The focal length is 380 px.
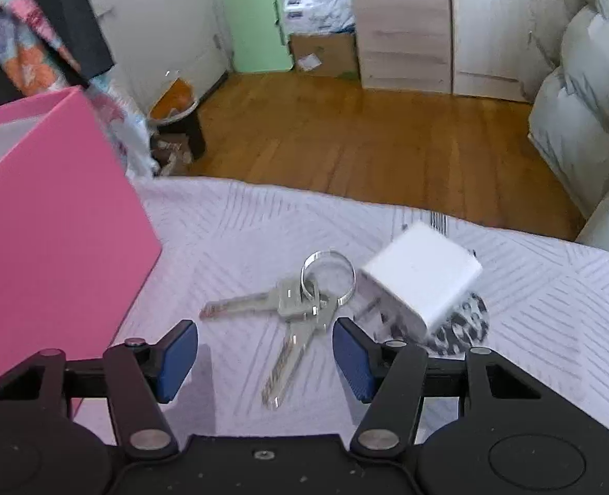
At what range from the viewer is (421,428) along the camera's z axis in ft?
0.41

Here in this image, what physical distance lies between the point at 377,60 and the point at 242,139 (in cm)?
76.6

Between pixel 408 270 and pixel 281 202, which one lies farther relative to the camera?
pixel 281 202

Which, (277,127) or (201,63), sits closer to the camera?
(277,127)

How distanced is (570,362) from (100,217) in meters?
0.23

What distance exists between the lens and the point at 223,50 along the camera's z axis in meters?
2.16

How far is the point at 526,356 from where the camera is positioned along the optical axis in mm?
146

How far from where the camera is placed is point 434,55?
158.0cm

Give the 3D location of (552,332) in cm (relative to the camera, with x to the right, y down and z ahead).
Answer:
(11.6, 3.9, 15.0)

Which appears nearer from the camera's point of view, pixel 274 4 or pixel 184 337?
pixel 184 337

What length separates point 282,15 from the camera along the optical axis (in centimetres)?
189.1

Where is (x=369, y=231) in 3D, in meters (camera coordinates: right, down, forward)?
(0.035, -0.009, 0.208)

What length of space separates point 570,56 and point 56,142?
2.809 ft

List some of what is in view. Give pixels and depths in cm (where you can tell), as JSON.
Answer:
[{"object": "white plastic charger block", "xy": [421, 278], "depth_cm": 15.9}, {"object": "pale striped bed cover", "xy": [554, 327], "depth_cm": 15.2}, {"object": "ring", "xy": [351, 290]}]

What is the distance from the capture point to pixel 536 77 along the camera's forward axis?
909 millimetres

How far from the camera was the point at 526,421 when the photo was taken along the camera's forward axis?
5.9cm

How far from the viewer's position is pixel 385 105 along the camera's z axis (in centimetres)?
169.8

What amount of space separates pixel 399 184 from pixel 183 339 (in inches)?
51.21
